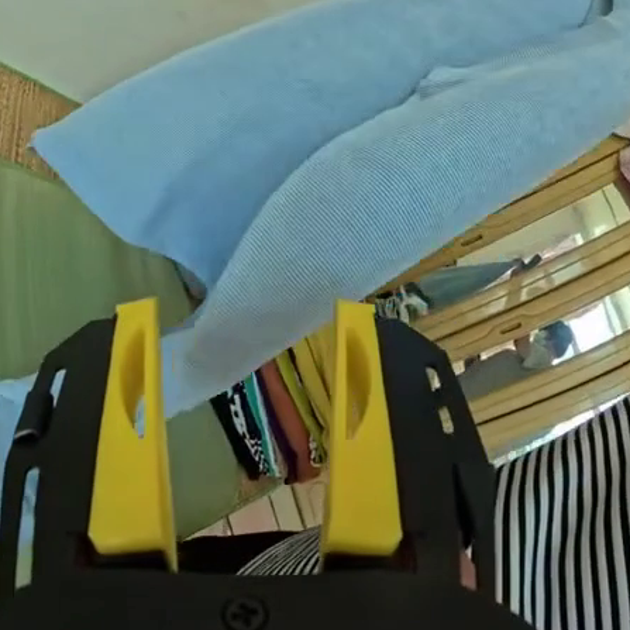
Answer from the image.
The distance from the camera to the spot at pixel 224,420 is 0.983 metres.
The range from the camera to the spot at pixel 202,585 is 0.048 metres.
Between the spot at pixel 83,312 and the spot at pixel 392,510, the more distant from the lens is the spot at pixel 83,312.
